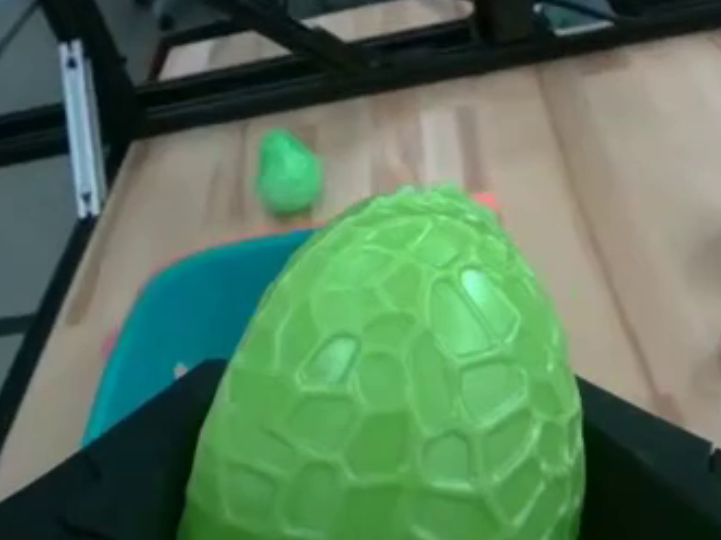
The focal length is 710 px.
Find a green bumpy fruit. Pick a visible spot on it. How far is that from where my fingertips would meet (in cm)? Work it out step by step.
Where the fingertips would meet: at (394, 393), depth ≈ 10.9 cm
Green bumpy fruit: at (377, 534), depth ≈ 6.7 cm
Forward = object depth − fingertip depth = 6.7 − 10.9 = -4.2 cm
Right of the fingertips ≈ -0.6 cm
Down from the fingertips ≈ 0.6 cm
Distance = √(forward² + right² + down²) = √((-4.2)² + (-0.6)² + 0.6²) = 4.3 cm
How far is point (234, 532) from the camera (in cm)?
7.0
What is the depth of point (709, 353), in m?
0.367
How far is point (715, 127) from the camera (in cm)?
49.2
